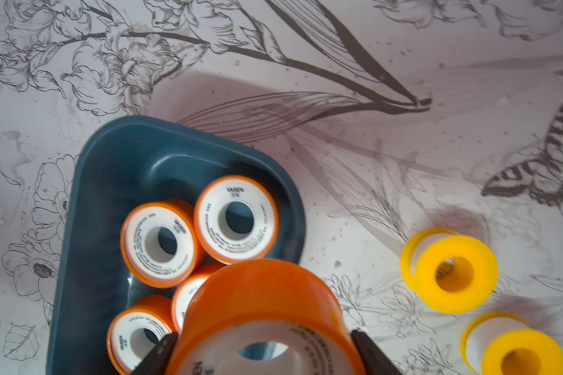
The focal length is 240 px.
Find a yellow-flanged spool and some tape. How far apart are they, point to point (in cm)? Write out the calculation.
Yellow-flanged spool: pixel (450, 269), depth ≈ 19.7 cm
Tape: pixel (230, 246), depth ≈ 17.5 cm
Difference across the image ≈ 17.7 cm
Depth difference = 19.7 - 17.5 = 2.2 cm
Distance = √(difference across the image² + depth difference²) = √(17.7² + 2.2²) = 17.8 cm
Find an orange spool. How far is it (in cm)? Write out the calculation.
Pixel: (161, 269)
Edge pixels: (149, 203), (171, 286)
Span in the image = √((171 - 149)² + (286 - 203)²) = 86 px
True span ≈ 6.0 cm
Depth = focal length × true span / span in the image = 240 × 6.0 / 86 = 16.7 cm
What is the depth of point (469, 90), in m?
0.187
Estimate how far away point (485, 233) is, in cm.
19.8
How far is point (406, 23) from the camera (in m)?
0.187
